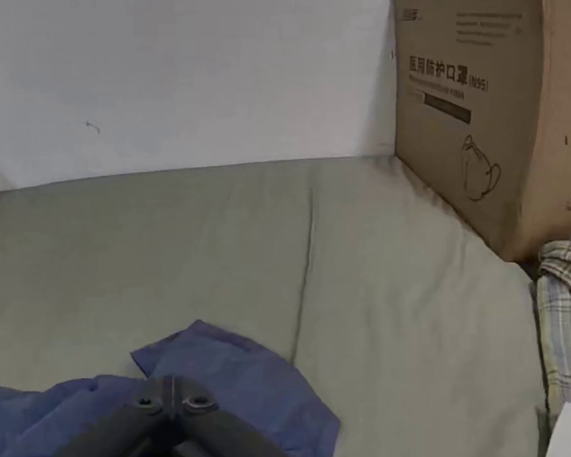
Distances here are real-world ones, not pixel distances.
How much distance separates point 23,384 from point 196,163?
2.715 ft

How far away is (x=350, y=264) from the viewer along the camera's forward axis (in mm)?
617

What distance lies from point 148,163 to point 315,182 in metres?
0.510

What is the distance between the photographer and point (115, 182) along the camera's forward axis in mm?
982

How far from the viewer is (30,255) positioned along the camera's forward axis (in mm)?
625

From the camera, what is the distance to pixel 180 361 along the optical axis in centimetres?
39.7

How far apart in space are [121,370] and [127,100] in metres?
0.818

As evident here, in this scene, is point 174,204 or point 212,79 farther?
point 212,79

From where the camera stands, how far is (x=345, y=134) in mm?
1098

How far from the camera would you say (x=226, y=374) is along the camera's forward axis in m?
0.395

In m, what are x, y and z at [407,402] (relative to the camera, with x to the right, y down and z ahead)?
(0.147, 0.189, 0.381)

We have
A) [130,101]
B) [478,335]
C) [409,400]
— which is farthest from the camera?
[130,101]

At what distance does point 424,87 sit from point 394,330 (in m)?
0.667

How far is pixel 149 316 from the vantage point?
49.4 cm

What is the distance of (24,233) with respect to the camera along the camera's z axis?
71.2 cm

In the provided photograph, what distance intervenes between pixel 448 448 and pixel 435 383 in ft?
0.288

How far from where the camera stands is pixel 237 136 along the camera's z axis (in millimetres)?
1054

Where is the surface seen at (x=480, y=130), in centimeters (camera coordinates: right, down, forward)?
(40.6, -18.7, 68.3)

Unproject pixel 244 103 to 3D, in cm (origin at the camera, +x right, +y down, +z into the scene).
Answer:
(-10.4, -35.5, 101.0)

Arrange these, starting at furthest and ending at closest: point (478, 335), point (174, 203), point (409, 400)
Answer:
point (174, 203) → point (478, 335) → point (409, 400)

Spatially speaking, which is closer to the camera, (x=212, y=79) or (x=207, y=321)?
(x=207, y=321)

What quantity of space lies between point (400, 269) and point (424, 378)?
0.223 meters

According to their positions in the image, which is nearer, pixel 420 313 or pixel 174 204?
pixel 420 313
